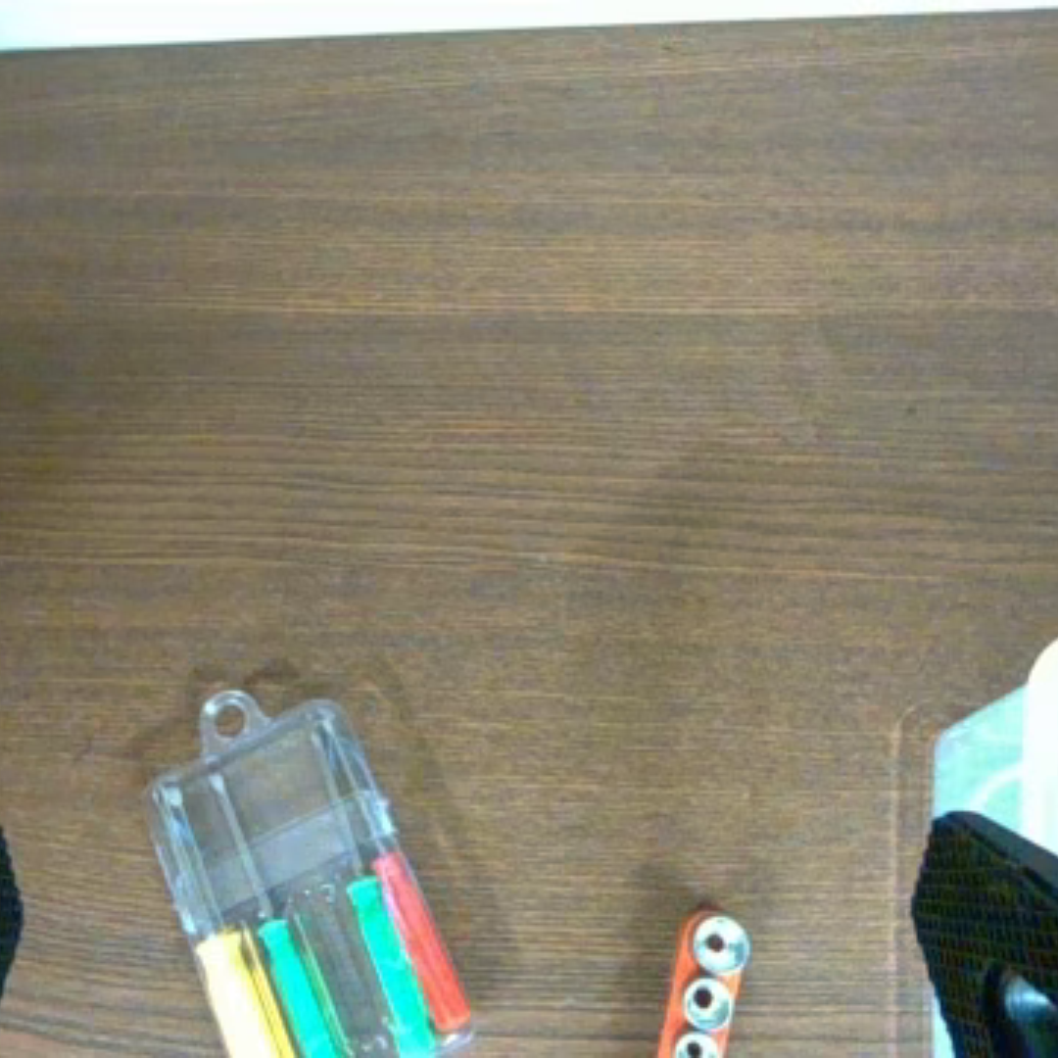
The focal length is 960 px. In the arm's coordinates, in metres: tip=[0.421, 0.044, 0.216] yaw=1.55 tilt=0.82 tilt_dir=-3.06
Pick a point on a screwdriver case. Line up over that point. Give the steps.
Screwdriver case: pixel (324, 959)
Where the gripper would land: (544, 887)
Error right in the image: about -0.069 m
Error up in the image: about -0.021 m
Image right, in the arm's axes = (cos(yaw), sin(yaw)) = (cos(1.55), sin(1.55)) = (0.021, 1.000)
Image up, in the arm's axes = (-sin(yaw), cos(yaw)) = (-1.000, 0.021)
Move = error right * image right + error up * image up = -0.069 * (0.021, 1.000) + (-0.021) * (-1.000, 0.021) = (0.020, -0.069) m
Goal = tip + move = (0.421, 0.044) + (0.020, -0.069) = (0.441, -0.025) m
Distance to move = sqrt(0.020^2 + (-0.069)^2) = 0.072 m
Lined up before the move (within 0.02 m)? 0.072 >= 0.02, so no
